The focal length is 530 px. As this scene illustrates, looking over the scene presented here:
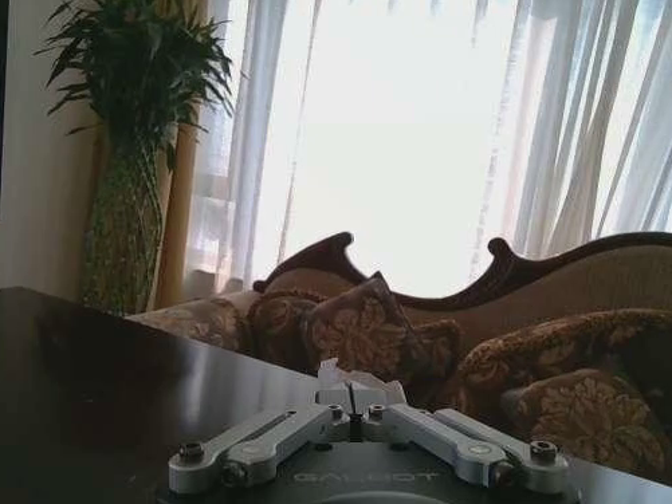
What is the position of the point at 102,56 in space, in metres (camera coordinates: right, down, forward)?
(-0.881, -0.736, 1.983)

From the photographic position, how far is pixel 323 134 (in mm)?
2594

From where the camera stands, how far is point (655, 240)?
1.601 m

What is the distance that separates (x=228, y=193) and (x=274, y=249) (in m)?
0.403

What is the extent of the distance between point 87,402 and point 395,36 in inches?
90.52

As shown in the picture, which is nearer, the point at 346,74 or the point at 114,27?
the point at 114,27

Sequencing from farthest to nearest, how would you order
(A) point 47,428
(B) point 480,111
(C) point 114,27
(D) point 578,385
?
(B) point 480,111, (C) point 114,27, (D) point 578,385, (A) point 47,428

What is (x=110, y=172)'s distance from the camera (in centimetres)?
211.3

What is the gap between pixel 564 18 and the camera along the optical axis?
2.204 metres

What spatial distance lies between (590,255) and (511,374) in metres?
0.496

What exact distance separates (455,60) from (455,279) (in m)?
0.971

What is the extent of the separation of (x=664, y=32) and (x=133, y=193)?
7.214ft

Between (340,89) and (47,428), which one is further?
(340,89)

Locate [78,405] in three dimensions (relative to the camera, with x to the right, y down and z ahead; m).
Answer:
(-0.257, 0.154, 0.507)

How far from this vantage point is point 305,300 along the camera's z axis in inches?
68.39

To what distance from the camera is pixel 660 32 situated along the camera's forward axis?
6.910 feet

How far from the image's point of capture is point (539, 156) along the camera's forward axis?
225.7 cm

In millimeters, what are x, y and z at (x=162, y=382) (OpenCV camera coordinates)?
(-200, 152, 595)

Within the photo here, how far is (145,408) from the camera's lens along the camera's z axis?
525 mm

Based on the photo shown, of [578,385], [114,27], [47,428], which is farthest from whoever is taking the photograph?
[114,27]

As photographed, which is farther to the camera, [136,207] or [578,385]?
[136,207]

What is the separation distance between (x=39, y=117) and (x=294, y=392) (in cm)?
253.6

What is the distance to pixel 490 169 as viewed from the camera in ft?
7.662
